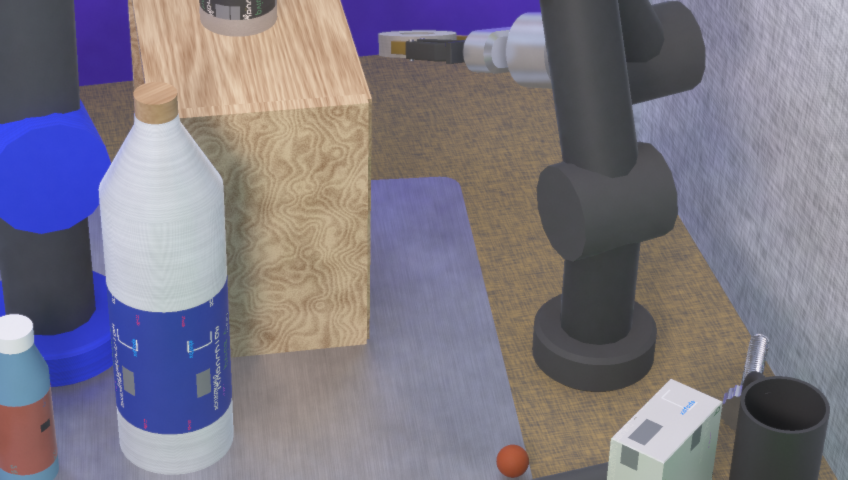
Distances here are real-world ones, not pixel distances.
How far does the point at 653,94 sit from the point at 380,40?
0.921ft

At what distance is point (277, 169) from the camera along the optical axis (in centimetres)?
158.2

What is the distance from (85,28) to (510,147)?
43.5 centimetres

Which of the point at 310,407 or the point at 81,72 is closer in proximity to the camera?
the point at 310,407

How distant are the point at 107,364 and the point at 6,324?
0.587ft

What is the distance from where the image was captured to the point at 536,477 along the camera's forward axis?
1.572m

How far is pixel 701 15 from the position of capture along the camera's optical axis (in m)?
2.003

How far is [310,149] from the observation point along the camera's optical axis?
1577mm

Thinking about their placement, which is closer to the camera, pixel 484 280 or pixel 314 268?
pixel 314 268

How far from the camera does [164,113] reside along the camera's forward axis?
1413 millimetres

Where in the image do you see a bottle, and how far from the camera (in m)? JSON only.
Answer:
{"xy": [167, 292], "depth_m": 1.464}

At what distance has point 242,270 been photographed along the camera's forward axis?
1631 mm

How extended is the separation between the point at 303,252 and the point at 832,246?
463 millimetres

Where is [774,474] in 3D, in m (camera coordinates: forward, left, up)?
(1.509, -0.256, -0.171)

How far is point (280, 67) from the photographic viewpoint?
160.3cm

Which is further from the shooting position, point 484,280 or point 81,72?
point 81,72

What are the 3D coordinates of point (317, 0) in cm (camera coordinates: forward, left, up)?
(169.1, 8.7, 19.6)

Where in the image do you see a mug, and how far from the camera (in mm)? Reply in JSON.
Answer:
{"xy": [780, 413], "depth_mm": 1555}

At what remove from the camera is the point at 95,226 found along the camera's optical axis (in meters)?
1.825
